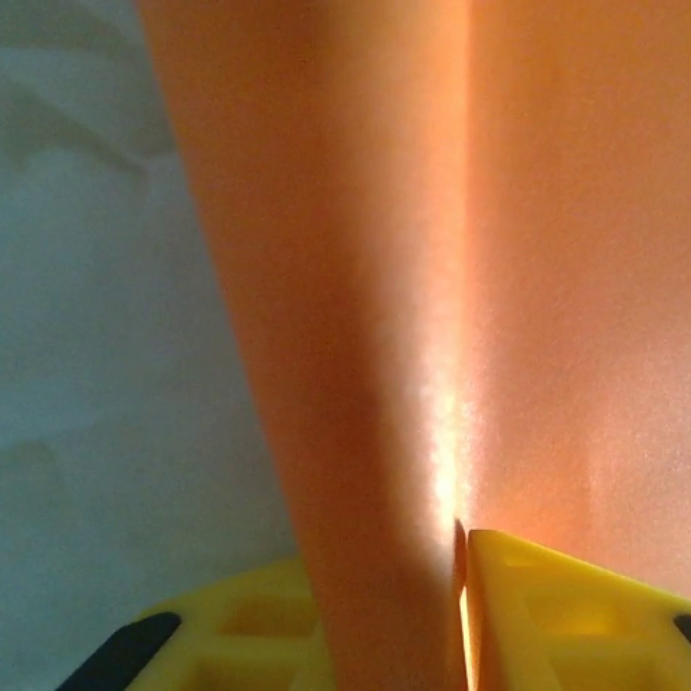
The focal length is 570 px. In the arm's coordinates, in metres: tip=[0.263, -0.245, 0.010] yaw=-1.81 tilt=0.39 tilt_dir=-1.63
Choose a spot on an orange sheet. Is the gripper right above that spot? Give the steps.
Orange sheet: pixel (462, 200)
Spot straight below the gripper: (424, 557)
Offset right in the picture ≈ 0.003 m
Offset up in the picture ≈ 0.057 m
Picture right, in the arm's axes = (cos(yaw), sin(yaw)) = (cos(-1.81), sin(-1.81)) = (-0.237, -0.972)
Picture up, in the arm's axes = (-sin(yaw), cos(yaw)) = (0.972, -0.237)
Move = offset right × picture right + offset up × picture up = 0.003 × (-0.237, -0.972) + 0.057 × (0.972, -0.237) = (0.055, -0.016) m
Target = tip + move = (0.263, -0.245) + (0.055, -0.016) = (0.318, -0.261) m
Length of the move = √(0.055² + (-0.016)²) = 0.057 m
Lined up (within 0.02 m)? 0.057 ≥ 0.02, so no
